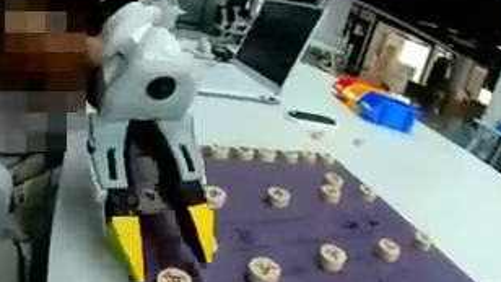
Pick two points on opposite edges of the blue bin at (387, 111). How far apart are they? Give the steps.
Physical size ≈ 18.1 cm
Edge pixels: (358, 101), (414, 120)
Apparent size = √((414 − 358)² + (120 − 101)²) = 59 px
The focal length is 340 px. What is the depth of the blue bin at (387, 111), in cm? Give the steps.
Distance = focal length × physical size ÷ apparent size = 340 × 18.1 ÷ 59 = 104.3 cm
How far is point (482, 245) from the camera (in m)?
0.479
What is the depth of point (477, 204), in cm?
64.7
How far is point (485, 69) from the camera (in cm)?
487.0
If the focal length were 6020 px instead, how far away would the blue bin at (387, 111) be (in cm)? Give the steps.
Distance = focal length × physical size ÷ apparent size = 6020 × 18.1 ÷ 59 = 1846.8 cm
